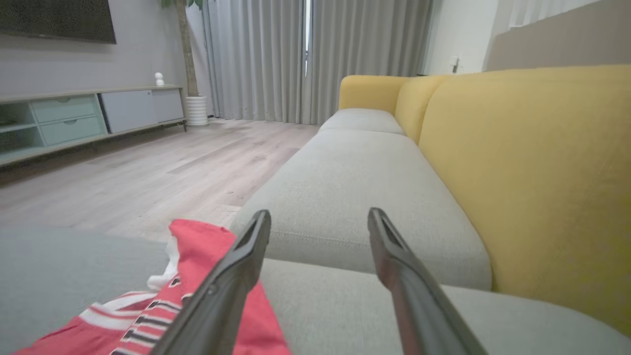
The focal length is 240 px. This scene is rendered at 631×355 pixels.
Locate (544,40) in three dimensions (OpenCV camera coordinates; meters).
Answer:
(0.867, -0.592, 0.867)

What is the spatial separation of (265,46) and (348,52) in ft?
3.685

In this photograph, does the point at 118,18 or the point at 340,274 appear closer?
the point at 340,274

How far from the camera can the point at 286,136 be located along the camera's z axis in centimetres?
276.5

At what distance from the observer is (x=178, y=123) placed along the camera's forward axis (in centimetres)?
276.5

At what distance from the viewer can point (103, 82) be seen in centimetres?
208.7

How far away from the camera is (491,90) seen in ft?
2.128

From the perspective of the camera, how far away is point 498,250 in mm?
478

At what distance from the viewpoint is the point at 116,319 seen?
0.766ft

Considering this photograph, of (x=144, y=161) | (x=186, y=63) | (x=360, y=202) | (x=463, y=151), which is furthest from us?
(x=186, y=63)

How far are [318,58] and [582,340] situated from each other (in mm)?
3553

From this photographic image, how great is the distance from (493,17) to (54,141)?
2800 mm

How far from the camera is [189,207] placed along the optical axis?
1.228m

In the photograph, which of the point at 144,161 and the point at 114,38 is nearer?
the point at 144,161

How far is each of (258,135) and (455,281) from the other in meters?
2.638

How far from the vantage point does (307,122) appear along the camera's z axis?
3548 mm

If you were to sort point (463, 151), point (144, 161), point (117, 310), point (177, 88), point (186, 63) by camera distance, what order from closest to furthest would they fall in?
point (117, 310) < point (463, 151) < point (144, 161) < point (177, 88) < point (186, 63)

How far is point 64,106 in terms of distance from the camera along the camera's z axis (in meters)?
1.581

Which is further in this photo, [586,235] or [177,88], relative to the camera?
[177,88]

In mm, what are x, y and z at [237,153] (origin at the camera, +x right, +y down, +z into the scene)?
(-685, -378, 2115)

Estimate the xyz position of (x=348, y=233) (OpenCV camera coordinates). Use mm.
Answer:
(64, 73, 483)

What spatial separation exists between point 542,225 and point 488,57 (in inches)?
53.85

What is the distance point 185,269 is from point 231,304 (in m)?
0.233
